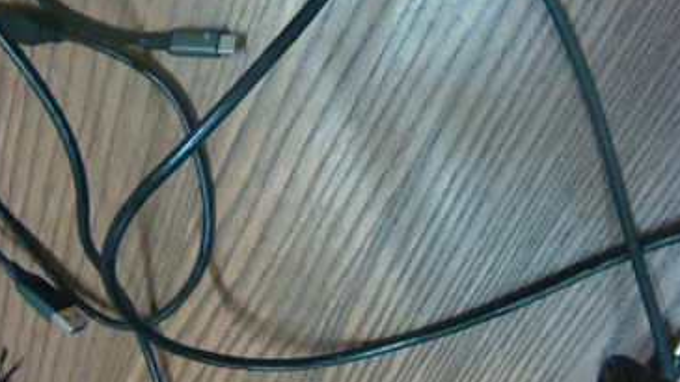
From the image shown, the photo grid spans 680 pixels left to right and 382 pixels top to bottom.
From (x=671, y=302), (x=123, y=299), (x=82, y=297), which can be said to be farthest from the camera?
(x=82, y=297)

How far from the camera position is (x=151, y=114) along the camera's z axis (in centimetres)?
25.6

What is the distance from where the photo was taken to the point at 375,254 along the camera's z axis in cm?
24.4

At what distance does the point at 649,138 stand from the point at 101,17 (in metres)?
0.216

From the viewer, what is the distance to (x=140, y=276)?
11.08 inches

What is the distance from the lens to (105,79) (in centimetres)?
25.7

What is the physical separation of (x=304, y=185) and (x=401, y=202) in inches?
1.55

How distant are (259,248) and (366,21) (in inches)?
4.12

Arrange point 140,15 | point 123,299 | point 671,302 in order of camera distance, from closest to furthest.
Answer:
point 671,302 < point 140,15 < point 123,299

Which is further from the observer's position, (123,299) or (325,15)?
(123,299)

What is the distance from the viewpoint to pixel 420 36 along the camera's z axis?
216 mm

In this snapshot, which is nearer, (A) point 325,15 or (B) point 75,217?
(A) point 325,15

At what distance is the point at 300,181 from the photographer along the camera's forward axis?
24.4 centimetres

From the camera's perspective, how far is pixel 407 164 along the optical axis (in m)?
0.230

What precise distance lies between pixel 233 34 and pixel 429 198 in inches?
3.91

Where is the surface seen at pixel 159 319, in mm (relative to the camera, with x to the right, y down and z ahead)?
(-84, 60, 280)

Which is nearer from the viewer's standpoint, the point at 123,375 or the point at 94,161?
the point at 94,161

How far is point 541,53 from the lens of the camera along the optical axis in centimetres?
20.7

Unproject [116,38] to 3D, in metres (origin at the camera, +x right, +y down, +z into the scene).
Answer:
(-0.095, -0.065, 0.248)

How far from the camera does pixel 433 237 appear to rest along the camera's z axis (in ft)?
0.773

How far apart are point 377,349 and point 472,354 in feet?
0.123

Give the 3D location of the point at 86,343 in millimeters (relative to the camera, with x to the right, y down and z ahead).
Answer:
(-129, 78, 303)

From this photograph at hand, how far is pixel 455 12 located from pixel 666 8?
0.065m
